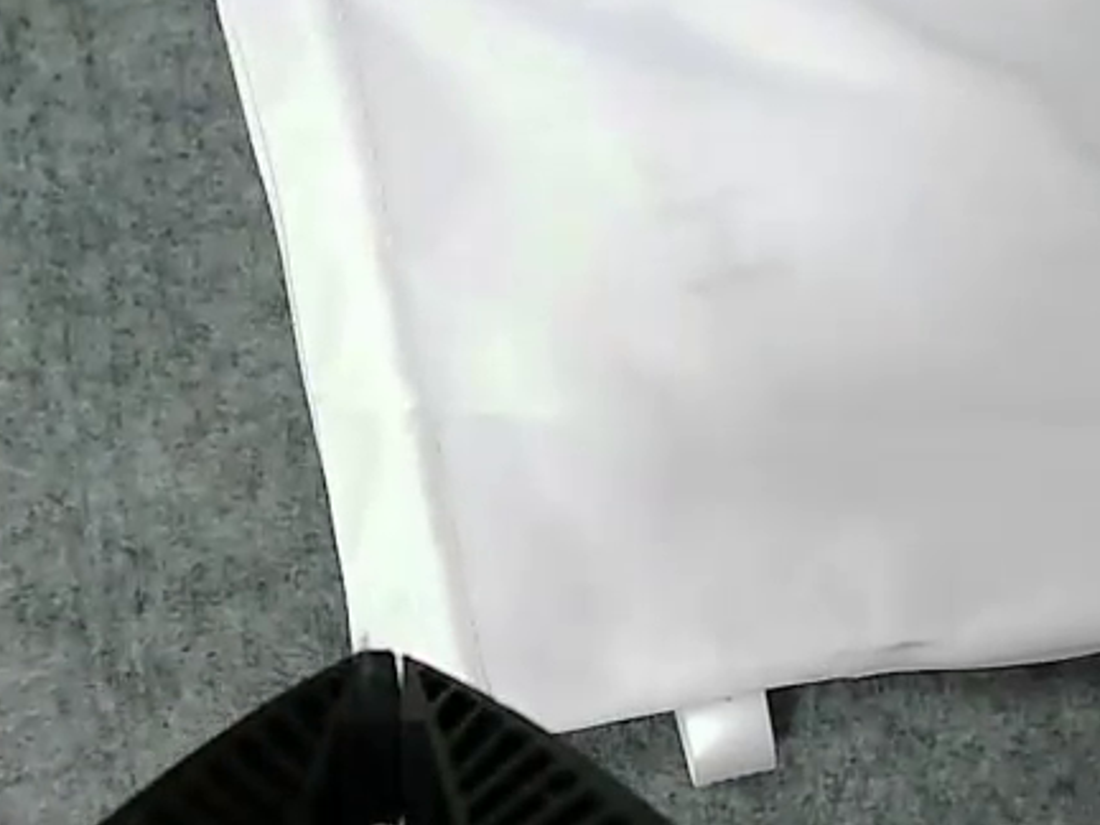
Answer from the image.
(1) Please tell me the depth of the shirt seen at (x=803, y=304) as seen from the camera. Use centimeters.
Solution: 19.2 centimeters
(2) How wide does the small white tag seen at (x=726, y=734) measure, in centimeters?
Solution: 1.5 centimeters
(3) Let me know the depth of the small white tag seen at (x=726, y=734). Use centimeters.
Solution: 19.4 centimeters
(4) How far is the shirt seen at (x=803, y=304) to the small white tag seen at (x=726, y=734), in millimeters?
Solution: 73 millimeters
